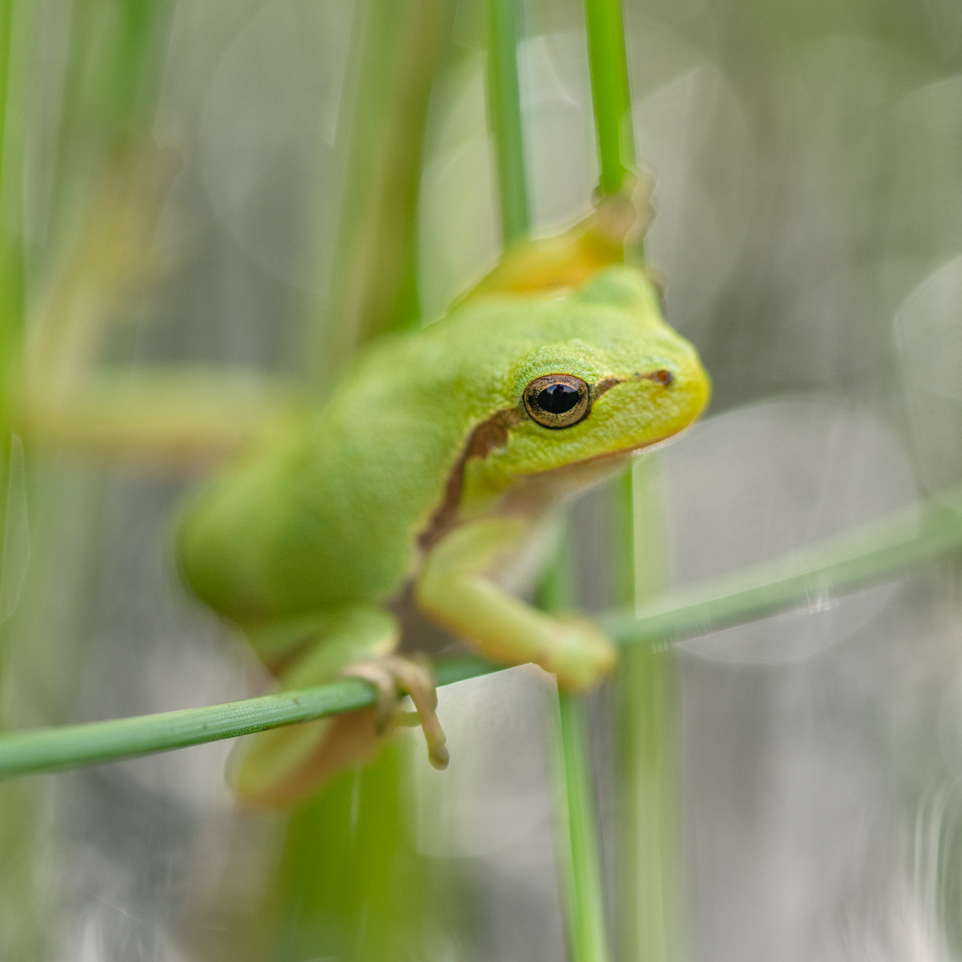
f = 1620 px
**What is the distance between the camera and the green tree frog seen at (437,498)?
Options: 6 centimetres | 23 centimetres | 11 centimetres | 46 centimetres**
11 centimetres

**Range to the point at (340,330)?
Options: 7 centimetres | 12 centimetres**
12 centimetres

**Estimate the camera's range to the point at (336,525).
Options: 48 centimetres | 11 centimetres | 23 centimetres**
11 centimetres

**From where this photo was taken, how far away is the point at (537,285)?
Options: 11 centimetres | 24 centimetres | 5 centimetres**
11 centimetres

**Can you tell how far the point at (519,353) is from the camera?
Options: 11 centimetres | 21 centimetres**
11 centimetres

